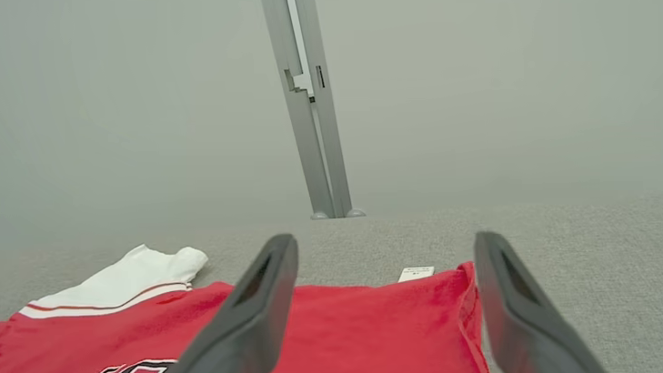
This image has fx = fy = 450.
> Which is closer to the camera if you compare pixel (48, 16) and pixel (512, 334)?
Pixel (512, 334).
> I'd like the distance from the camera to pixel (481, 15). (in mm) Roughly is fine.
667 millimeters.
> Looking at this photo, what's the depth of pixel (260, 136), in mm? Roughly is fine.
822 millimeters.
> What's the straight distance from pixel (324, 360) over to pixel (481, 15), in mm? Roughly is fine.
572 millimeters.
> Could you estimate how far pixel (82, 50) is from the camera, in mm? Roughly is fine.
825 millimeters.
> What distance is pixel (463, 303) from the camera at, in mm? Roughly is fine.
303 millimeters.
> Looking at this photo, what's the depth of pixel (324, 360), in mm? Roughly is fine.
296 millimeters.
